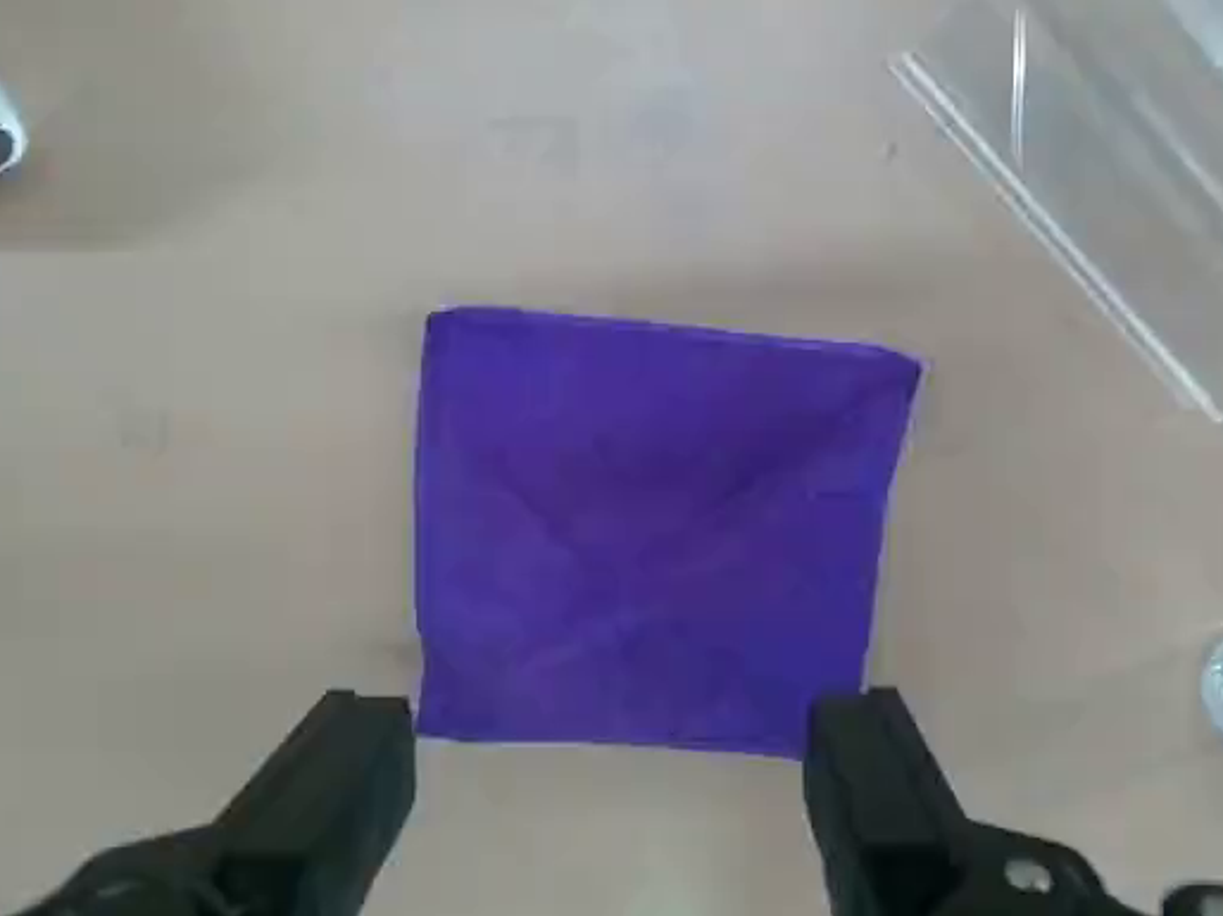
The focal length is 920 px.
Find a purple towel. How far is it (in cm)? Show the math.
Position in the image: (650, 503)
Edge pixels: (417, 518), (877, 562)
Size in pixels = sqrt((877 - 417)**2 + (562 - 518)**2) = 462 px
True size ~ 28.8 cm
Distance = focal length * true size / size in pixels = 920 * 28.8 / 462 = 57.4 cm
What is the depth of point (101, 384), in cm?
54.0
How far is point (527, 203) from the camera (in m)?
0.519
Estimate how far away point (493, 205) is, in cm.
51.8
